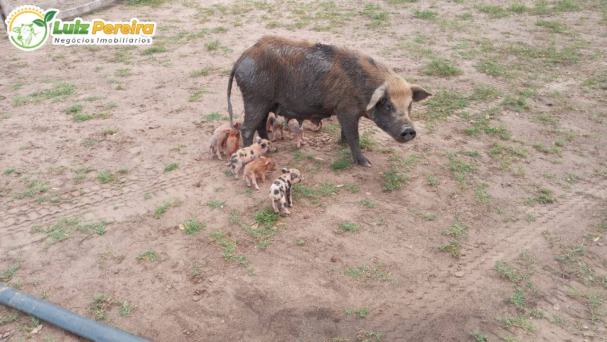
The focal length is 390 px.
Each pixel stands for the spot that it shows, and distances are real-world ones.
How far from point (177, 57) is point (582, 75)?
9257 mm

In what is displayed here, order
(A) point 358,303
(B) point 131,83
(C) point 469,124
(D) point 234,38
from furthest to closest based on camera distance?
(D) point 234,38 → (B) point 131,83 → (C) point 469,124 → (A) point 358,303

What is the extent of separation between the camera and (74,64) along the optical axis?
924cm

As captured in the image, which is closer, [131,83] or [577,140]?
[577,140]

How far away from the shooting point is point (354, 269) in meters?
4.22

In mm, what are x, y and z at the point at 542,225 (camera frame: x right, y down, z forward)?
(2923, 663, 4777)

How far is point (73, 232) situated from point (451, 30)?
417 inches

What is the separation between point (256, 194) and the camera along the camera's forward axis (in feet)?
17.5

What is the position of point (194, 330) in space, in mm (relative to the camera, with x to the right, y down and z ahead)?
(-1021, 1490, 3650)

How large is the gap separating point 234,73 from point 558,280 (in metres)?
4.77

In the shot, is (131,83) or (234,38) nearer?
(131,83)

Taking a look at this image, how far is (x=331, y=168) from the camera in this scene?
5828 millimetres

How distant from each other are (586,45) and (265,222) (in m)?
9.96

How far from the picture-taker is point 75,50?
10.1 m

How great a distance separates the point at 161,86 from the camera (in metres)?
8.16

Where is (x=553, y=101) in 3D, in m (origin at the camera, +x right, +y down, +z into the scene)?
(4.86, -1.35, 7.62)

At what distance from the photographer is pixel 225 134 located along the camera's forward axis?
19.4 feet

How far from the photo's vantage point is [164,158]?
601 centimetres

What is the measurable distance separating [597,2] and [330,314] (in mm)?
15084

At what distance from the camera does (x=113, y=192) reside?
5363 millimetres

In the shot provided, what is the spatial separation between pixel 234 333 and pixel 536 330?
2.75 meters

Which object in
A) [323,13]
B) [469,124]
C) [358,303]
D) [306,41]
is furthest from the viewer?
[323,13]

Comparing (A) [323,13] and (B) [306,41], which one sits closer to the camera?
(B) [306,41]
